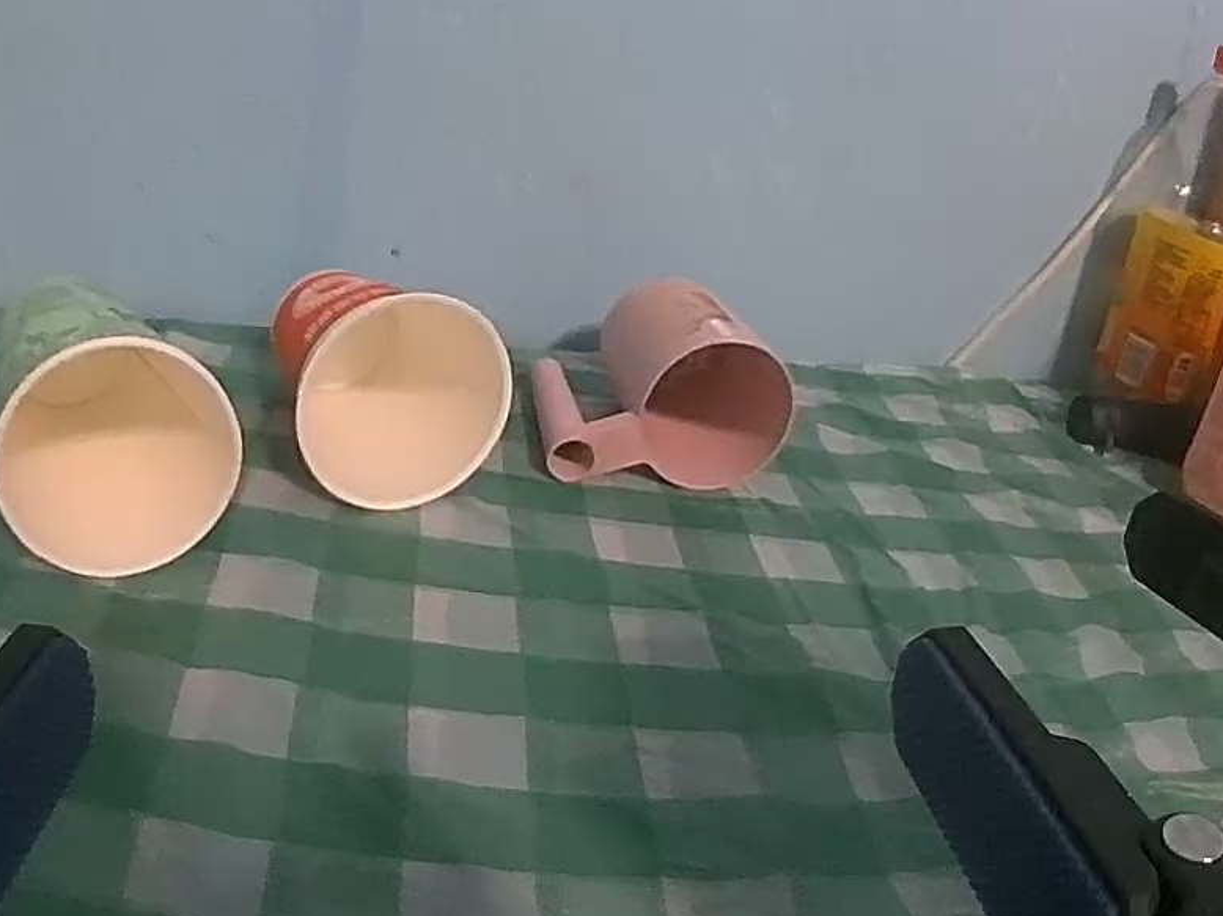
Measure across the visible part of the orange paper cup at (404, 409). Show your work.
Actual size: about 9.3 cm
Endpoints: (375, 281), (426, 501)
Apparent size = sqrt((426 - 375)^2 + (501 - 281)^2) = 226 px
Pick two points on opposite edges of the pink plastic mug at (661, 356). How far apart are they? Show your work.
Actual size: about 9.8 cm
Endpoints: (661, 282), (661, 481)
Apparent size = 481 - 282 = 199 px
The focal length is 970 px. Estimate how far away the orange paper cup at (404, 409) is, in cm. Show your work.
Depth = focal length * actual size / apparent size = 970 * 9.3 / 226 = 39.9 cm
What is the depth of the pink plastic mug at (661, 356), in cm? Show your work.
Depth = focal length * actual size / apparent size = 970 * 9.8 / 199 = 47.8 cm
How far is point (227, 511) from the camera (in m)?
0.360
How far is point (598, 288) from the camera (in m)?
0.547
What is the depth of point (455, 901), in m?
0.217
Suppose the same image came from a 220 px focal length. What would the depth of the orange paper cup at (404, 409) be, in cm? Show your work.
Depth = focal length * actual size / apparent size = 220 * 9.3 / 226 = 9.1 cm
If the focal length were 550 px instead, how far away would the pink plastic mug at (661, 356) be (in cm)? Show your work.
Depth = focal length * actual size / apparent size = 550 * 9.8 / 199 = 27.1 cm
